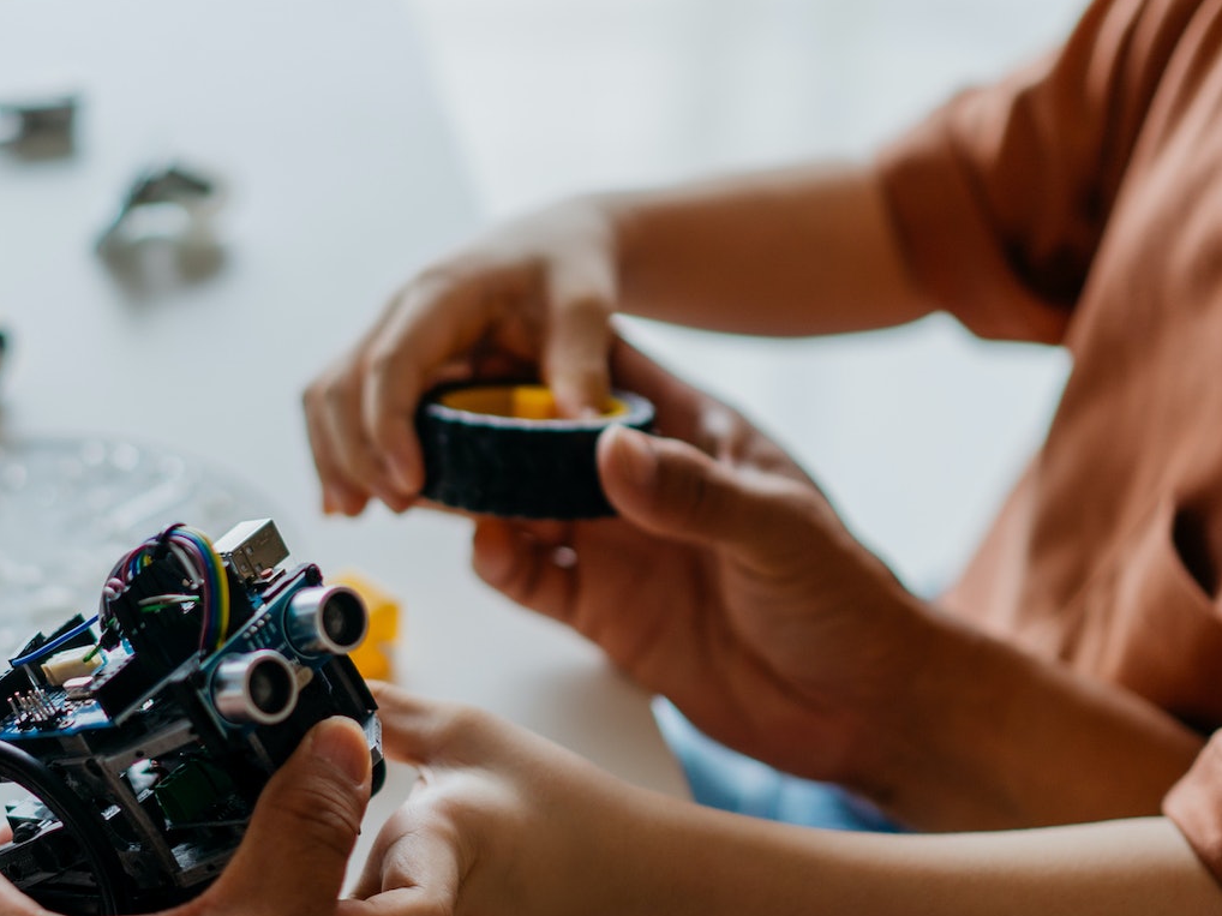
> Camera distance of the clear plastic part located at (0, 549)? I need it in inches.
30.3 in
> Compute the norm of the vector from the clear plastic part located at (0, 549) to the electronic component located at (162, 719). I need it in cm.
19.7 cm
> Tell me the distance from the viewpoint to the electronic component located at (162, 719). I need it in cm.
59.2 cm
